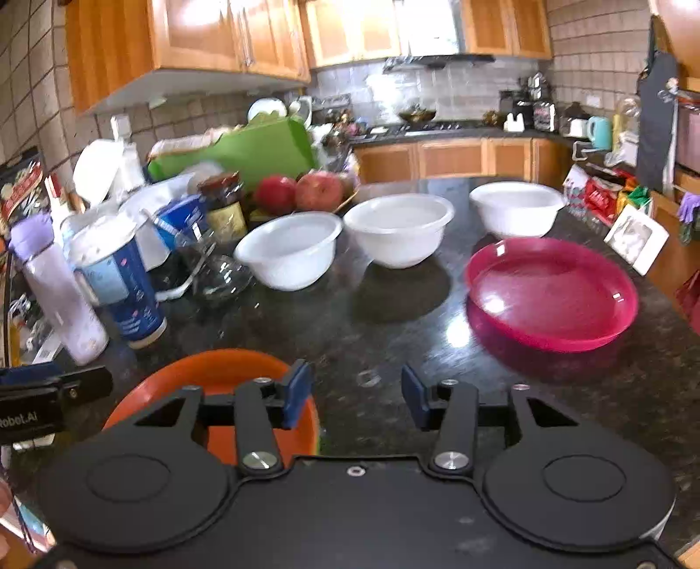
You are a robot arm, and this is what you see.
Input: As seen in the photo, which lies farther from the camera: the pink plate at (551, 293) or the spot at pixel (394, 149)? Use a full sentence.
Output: Checking the pink plate at (551, 293) against the spot at pixel (394, 149), the farther from the camera turns out to be the spot at pixel (394, 149).
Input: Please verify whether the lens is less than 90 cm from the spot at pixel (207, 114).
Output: no
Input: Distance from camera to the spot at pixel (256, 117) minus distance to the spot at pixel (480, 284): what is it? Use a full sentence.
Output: The spot at pixel (256, 117) is farther from the camera than the spot at pixel (480, 284) by 135.9 cm.
